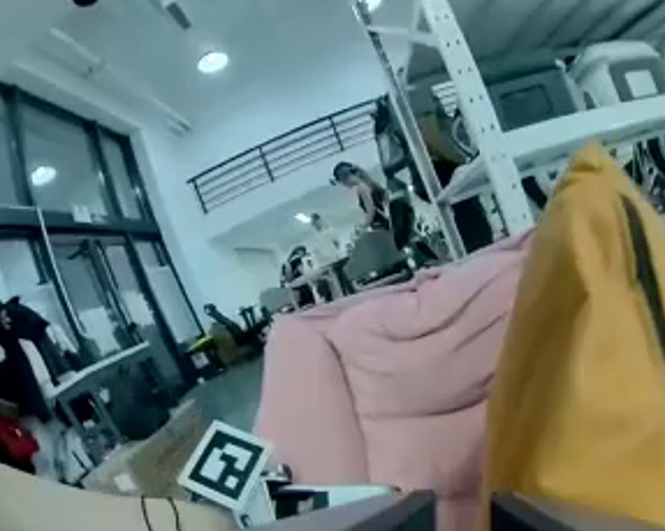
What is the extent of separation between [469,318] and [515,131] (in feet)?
1.24

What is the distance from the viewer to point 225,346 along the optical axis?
17.326ft

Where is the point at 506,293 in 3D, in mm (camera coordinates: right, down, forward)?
(257, 37, 478)

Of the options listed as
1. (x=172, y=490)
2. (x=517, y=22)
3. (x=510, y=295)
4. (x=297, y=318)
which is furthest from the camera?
(x=172, y=490)

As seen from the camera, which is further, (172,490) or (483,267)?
(172,490)

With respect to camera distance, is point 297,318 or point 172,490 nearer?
point 297,318

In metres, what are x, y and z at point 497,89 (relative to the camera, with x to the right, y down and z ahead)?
(0.363, -0.441, 0.750)

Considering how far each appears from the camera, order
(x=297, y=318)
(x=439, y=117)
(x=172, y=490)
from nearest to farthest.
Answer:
(x=297, y=318), (x=439, y=117), (x=172, y=490)

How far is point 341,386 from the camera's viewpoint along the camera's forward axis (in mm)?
603

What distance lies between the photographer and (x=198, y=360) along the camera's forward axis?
528.5 centimetres

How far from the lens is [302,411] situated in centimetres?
56.6

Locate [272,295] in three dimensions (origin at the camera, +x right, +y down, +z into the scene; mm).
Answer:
(-651, 314, 3904)

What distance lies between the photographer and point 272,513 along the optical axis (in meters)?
0.24

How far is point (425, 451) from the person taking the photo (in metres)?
0.49

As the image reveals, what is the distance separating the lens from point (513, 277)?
1.576 ft

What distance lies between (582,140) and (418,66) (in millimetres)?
641

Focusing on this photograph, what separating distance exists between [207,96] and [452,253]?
626.2 centimetres

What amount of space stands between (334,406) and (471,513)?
0.29 metres

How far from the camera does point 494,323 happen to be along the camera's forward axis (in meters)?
0.47

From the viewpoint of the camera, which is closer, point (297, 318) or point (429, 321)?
point (429, 321)

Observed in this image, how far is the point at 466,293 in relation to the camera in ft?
1.68

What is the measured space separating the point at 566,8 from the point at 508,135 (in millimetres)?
702

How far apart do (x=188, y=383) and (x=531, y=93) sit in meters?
5.32
